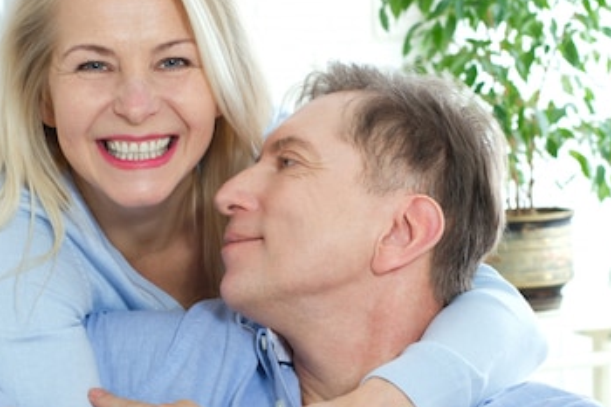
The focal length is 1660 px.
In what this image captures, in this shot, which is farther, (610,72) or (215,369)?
(610,72)

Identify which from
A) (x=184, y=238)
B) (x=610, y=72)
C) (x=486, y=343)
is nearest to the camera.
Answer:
(x=486, y=343)

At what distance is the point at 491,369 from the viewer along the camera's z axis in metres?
1.58

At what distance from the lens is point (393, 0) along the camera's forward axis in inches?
113

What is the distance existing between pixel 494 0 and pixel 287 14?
63 centimetres

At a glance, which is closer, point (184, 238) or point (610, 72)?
point (184, 238)

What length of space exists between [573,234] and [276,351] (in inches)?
52.2

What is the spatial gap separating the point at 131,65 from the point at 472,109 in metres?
0.37

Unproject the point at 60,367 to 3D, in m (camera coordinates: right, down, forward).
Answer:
(-0.25, 0.16, 1.66)

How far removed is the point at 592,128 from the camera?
2.62 meters

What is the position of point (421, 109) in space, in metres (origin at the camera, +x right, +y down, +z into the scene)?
(0.12, -0.09, 1.66)

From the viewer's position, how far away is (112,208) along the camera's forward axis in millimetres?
1902

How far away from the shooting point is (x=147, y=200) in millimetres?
1792

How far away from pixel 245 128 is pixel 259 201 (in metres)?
0.23

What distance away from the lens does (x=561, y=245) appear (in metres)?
2.66

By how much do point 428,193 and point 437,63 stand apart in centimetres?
130

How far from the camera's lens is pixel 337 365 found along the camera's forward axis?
1.68 m

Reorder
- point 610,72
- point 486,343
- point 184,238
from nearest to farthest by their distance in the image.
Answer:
point 486,343
point 184,238
point 610,72

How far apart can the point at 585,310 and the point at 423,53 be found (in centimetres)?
68

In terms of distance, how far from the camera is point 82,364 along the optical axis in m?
1.68

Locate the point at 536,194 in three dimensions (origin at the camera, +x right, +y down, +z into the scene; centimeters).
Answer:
(42, -2, 304)

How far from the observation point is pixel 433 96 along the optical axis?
5.51ft

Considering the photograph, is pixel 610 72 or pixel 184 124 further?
pixel 610 72
